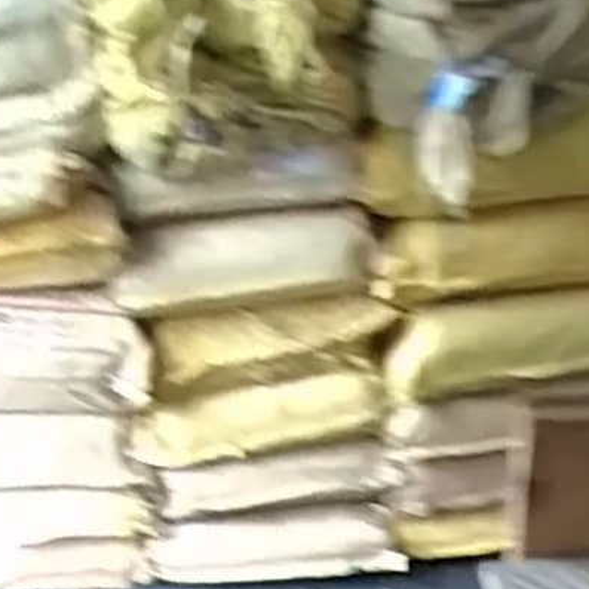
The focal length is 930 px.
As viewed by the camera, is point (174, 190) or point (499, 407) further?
point (499, 407)

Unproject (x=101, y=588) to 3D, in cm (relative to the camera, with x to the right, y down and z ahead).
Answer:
(-32.8, 49.8, 154.0)

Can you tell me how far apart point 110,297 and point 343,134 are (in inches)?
16.45

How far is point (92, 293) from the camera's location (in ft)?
4.51

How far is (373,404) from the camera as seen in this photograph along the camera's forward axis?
1495 mm

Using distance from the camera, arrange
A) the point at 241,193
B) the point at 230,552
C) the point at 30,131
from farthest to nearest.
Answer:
1. the point at 230,552
2. the point at 241,193
3. the point at 30,131

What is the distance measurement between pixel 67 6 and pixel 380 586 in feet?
3.38

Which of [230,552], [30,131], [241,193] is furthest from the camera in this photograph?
[230,552]

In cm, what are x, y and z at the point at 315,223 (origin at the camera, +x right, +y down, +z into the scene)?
(3.1, -10.6, 141.9)

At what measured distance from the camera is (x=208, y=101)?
1236mm

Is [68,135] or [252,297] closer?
[68,135]

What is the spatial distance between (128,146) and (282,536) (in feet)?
2.27

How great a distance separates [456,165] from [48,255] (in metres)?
0.60

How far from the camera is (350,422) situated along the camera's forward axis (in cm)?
149.9

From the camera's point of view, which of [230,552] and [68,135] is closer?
[68,135]

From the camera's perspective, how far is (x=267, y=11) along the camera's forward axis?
1240 millimetres

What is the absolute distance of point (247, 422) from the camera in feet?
4.90

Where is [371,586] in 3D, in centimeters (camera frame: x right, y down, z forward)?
(13.2, 49.9, 155.6)

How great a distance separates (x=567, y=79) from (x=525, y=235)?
0.778 ft

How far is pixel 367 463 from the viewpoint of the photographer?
152.5cm

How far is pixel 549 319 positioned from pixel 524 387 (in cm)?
11.8

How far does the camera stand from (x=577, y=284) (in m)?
1.50

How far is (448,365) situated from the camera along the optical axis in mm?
1485
